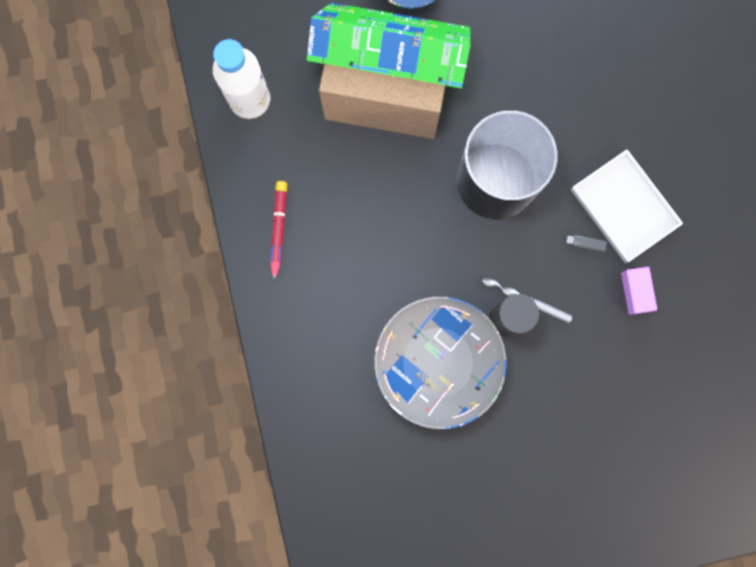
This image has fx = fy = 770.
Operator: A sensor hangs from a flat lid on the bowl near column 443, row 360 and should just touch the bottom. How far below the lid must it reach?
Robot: Around 0.033 meters
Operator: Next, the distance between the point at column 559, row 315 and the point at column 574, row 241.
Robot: Around 0.086 meters
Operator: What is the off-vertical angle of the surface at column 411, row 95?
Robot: Around 90°
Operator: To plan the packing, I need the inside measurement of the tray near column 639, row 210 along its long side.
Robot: Around 0.099 meters
